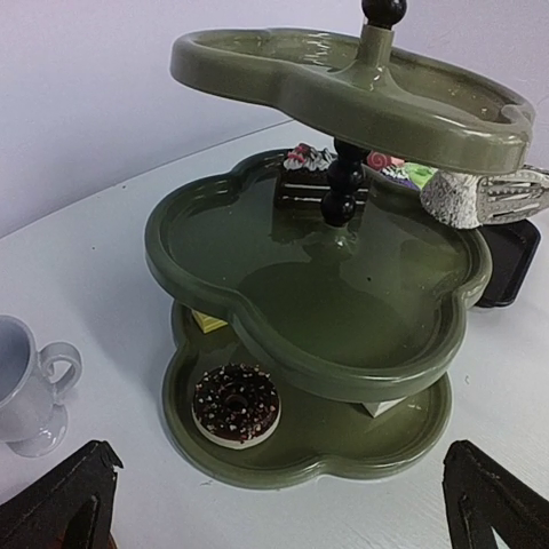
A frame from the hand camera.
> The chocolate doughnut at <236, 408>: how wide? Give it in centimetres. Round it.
Probably around 7 centimetres.
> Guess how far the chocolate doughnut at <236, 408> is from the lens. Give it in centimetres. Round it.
The camera is 28 centimetres from the chocolate doughnut at <236, 408>.
